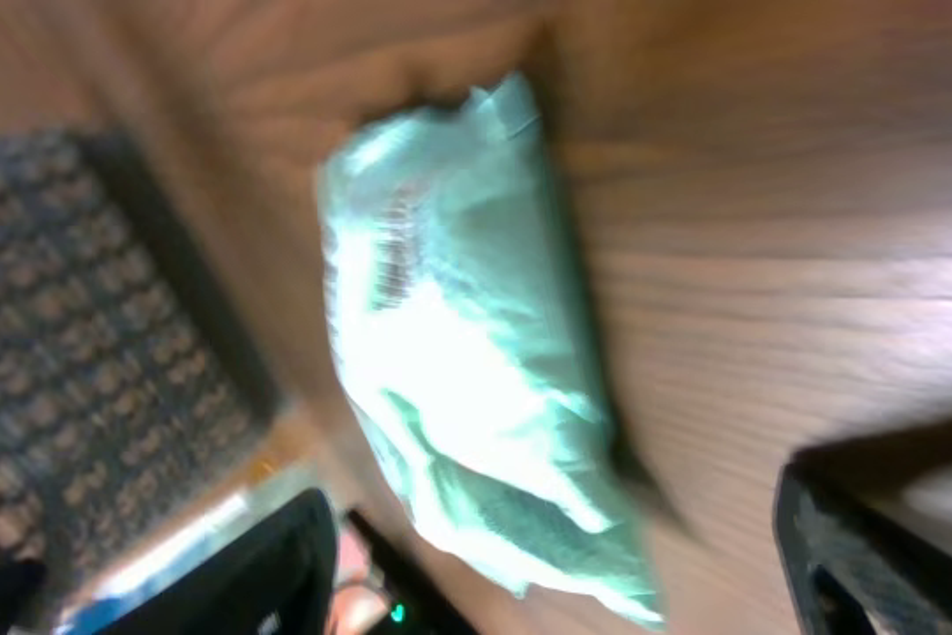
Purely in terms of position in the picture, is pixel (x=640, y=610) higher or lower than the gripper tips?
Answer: lower
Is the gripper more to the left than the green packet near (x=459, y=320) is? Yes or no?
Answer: no
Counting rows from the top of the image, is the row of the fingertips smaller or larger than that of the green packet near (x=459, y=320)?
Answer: larger
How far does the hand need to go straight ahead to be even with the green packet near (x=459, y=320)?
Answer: 2.6 centimeters
